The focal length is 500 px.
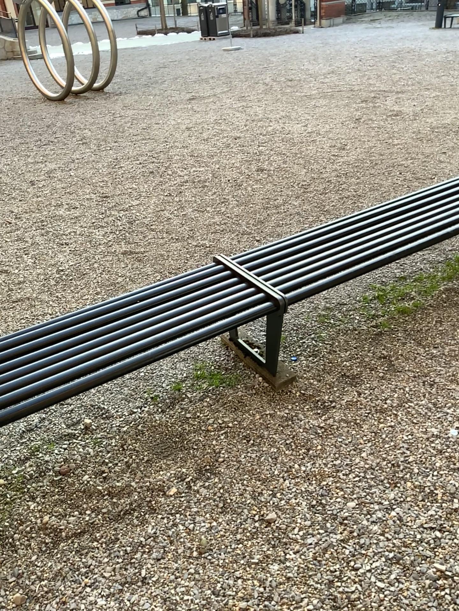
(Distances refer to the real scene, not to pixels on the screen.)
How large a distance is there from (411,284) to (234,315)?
1.37 metres

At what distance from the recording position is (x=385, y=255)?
240 centimetres

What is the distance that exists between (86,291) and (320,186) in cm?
238

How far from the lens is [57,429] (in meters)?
2.19

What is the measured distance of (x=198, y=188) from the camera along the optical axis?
4.76m

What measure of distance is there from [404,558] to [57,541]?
1.13m

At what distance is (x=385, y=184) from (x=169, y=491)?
351 cm

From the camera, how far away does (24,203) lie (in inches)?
189

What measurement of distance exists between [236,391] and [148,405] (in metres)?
0.41

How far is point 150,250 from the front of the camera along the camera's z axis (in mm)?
3742

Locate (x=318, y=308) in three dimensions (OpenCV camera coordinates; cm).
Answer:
(51, 5, 287)

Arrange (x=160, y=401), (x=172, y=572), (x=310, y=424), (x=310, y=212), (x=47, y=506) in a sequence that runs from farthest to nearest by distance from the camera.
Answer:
(x=310, y=212), (x=160, y=401), (x=310, y=424), (x=47, y=506), (x=172, y=572)

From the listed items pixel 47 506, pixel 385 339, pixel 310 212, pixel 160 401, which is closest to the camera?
pixel 47 506

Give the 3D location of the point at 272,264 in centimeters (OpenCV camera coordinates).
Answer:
(20, -16, 233)

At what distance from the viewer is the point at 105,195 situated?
480 centimetres

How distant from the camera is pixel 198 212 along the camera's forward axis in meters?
4.28

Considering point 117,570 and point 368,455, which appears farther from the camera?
point 368,455

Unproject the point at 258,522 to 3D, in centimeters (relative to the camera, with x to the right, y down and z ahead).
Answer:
(10, 76, 171)

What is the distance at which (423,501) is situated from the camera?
174 cm

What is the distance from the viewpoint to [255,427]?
6.96ft

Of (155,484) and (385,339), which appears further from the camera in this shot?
(385,339)

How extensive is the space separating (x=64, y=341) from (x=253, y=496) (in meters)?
0.91
